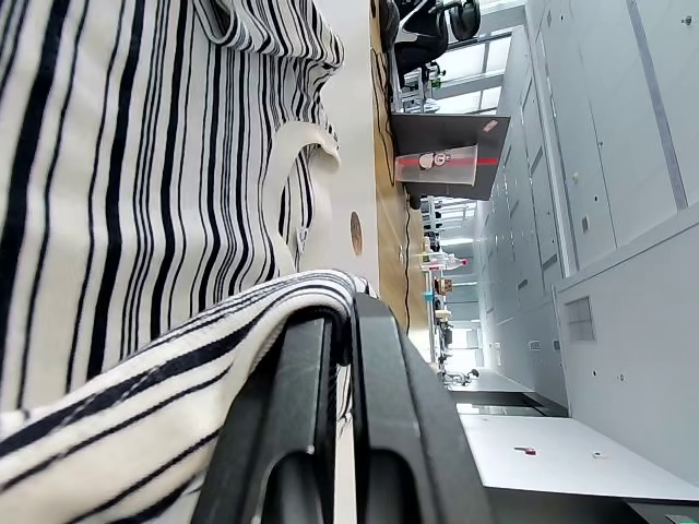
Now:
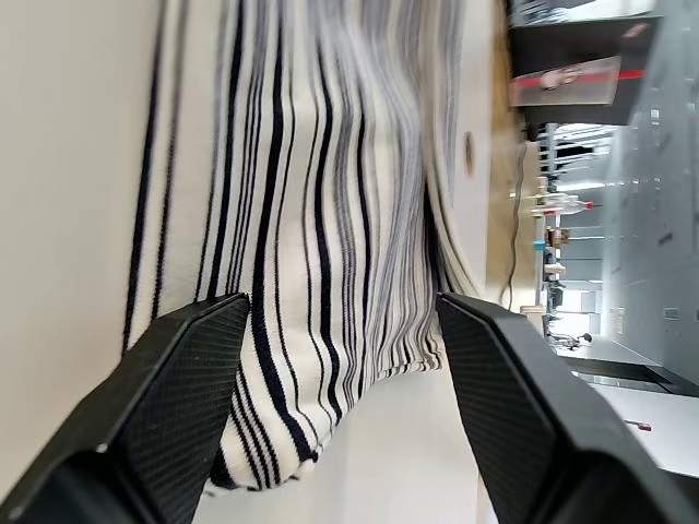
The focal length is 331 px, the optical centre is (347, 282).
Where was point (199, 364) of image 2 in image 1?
on the gripper
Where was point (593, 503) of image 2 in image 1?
on the gripper
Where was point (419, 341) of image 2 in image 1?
hidden
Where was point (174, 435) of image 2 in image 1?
on the gripper
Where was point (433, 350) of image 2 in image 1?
hidden
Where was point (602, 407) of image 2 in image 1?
on the gripper
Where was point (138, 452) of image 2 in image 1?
on the gripper
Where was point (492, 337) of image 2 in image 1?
on the gripper
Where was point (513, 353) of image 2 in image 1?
on the gripper
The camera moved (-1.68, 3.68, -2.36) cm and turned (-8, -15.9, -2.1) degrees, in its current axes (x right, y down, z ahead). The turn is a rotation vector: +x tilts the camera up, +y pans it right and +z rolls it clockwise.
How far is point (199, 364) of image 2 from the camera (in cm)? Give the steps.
Match in image 1: it moves with the camera, so can't triangulate
Estimated depth ≈ 7.2 cm
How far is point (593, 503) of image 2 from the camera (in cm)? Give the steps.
Match in image 1: it moves with the camera, so can't triangulate
Estimated depth ≈ 5.0 cm
